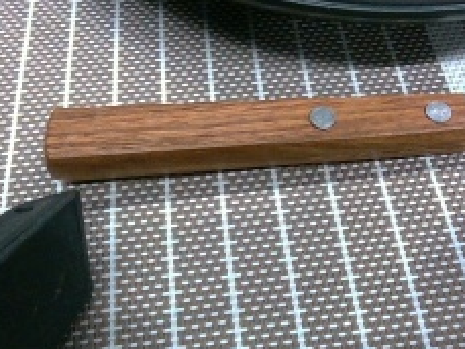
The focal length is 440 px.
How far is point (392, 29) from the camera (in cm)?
12.9
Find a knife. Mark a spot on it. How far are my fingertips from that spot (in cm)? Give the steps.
Where the fingertips would meet: at (300, 225), depth ≈ 11.4 cm
Knife: at (135, 139), depth ≈ 9.8 cm
Ahead = object depth - fingertip depth = 9.8 - 11.4 = -1.6 cm
Right of the fingertips ≈ -3.8 cm
Down from the fingertips ≈ -2.0 cm
Straight-line distance = √(ahead² + right² + down²) = √((-1.6)² + (-3.8)² + (-2.0)²) = 4.6 cm
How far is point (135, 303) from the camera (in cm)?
9.5
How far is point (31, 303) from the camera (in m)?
0.068
